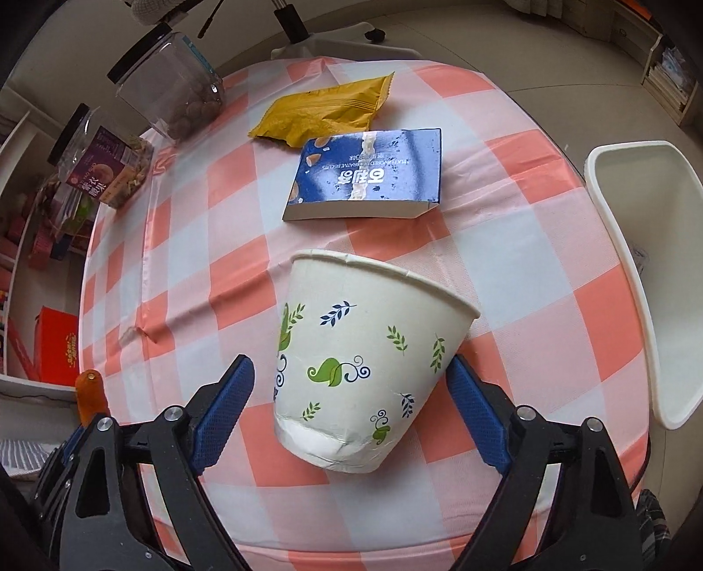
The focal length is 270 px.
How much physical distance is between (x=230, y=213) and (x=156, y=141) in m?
0.296

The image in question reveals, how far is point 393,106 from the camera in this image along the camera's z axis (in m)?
0.176

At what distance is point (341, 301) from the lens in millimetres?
91

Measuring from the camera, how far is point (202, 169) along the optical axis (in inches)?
8.96

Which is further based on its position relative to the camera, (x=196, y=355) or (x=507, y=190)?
(x=196, y=355)

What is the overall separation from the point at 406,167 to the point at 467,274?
0.066 metres

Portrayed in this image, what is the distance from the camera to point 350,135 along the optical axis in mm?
154

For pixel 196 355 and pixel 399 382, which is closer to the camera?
pixel 399 382

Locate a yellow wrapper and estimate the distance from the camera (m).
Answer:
[325,110], 0.172 m

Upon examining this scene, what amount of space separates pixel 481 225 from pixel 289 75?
0.263 metres

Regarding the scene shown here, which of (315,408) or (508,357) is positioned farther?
(508,357)

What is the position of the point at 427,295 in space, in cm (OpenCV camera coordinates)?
(2.5, 0.3, 8.8)

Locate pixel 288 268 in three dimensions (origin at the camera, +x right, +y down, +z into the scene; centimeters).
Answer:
(-3.9, -1.2, 16.5)

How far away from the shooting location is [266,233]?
0.180 meters

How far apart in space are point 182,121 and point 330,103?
0.721 feet

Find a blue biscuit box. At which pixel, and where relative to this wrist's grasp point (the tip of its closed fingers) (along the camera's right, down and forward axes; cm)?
(369, 175), offset (0.9, -9.8, 1.1)

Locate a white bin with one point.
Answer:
(659,219)

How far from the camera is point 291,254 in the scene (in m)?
0.167

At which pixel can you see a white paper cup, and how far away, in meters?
[360,351], 0.087 meters

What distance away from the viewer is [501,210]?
0.136 m

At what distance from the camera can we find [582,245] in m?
0.116
